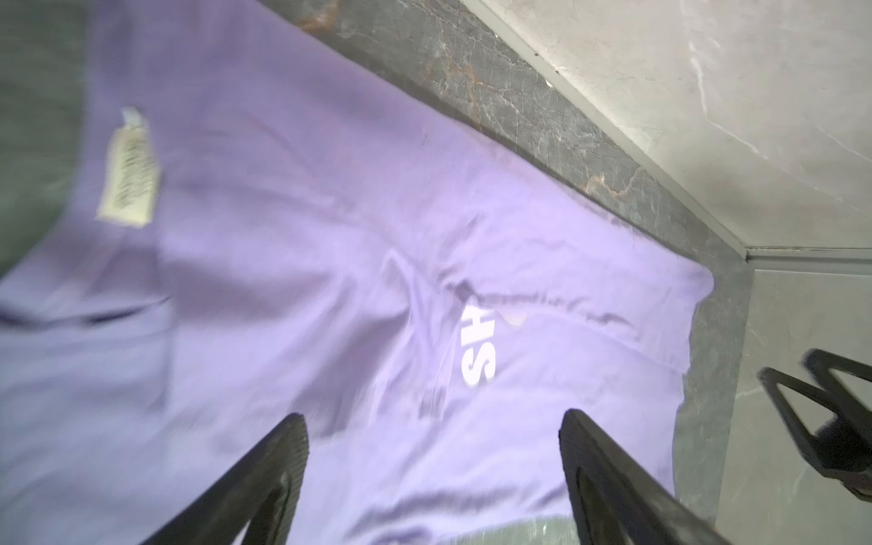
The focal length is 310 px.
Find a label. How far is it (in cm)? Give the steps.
Position in the image: (131, 165)
Edges: (123, 224), (141, 116)
Size in the image = sqrt((141 - 123)^2 + (224 - 116)^2) = 109 px
True size ≈ 4.7 cm
Distance from the camera = focal length * true size / size in the image = 310 * 4.7 / 109 = 13.4 cm
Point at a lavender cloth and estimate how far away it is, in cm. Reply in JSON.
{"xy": [346, 218], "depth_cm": 18.8}
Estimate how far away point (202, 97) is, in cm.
15.1
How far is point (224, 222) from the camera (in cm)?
15.7
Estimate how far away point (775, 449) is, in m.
0.516
